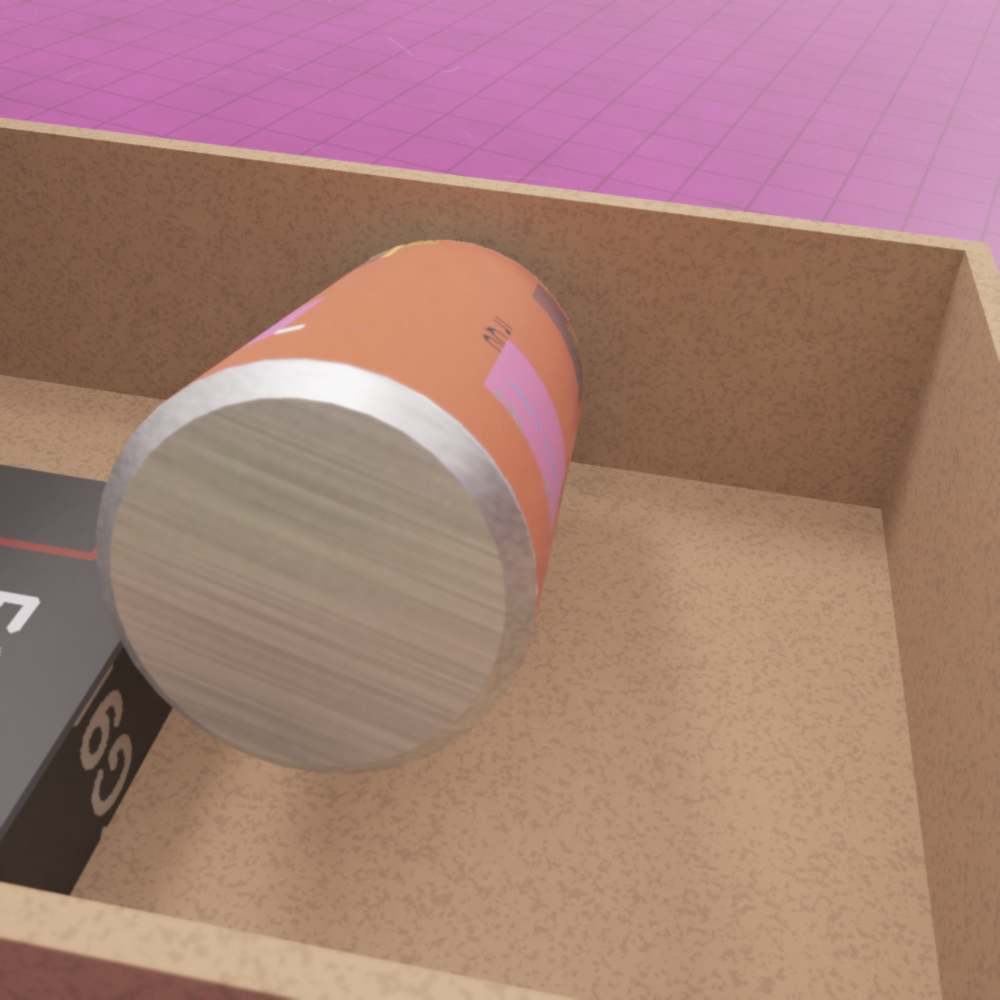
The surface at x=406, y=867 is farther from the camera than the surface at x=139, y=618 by 36 millimetres.
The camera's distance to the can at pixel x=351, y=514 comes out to 162 millimetres.
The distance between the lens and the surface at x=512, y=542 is 162 millimetres.
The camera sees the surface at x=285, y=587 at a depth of 167 millimetres.
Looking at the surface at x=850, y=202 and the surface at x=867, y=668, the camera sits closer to the surface at x=867, y=668.
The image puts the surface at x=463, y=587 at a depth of 163 millimetres.
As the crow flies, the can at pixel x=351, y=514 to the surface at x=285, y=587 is 16 millimetres.
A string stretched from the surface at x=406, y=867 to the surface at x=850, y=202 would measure 350 millimetres.
